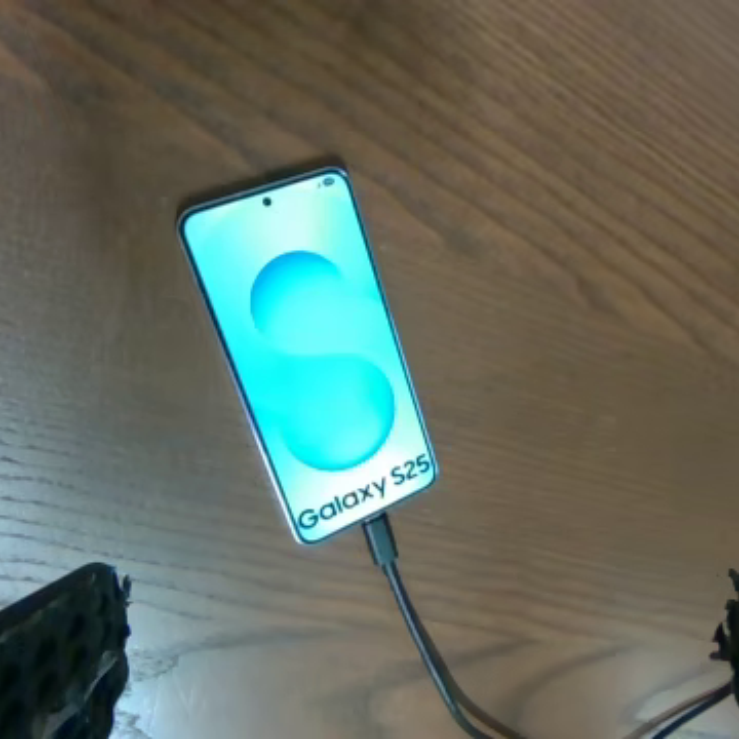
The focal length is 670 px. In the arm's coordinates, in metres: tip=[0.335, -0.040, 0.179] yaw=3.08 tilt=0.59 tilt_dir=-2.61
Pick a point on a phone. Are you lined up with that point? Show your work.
Phone: at (276, 243)
Going straight down, the gripper lands at: (187, 395)
Gap right in the image ~ 0.033 m
Gap up in the image ~ 0.059 m
Image right, in the arm's axes = (cos(yaw), sin(yaw)) = (cos(3.08), sin(3.08)) = (-0.998, 0.062)
Image up, in the arm's axes = (-sin(yaw), cos(yaw)) = (-0.062, -0.998)
Move = gap right * image right + gap up * image up = 0.033 * (-0.998, 0.062) + 0.059 * (-0.062, -0.998) = (-0.037, -0.057) m
Target = tip + move = (0.335, -0.040) + (-0.037, -0.057) = (0.298, -0.097) m
Distance to move = sqrt((-0.037)**2 + (-0.057)**2) = 0.068 m
Lined up (within 0.02 m)? 0.068 >= 0.02, so no
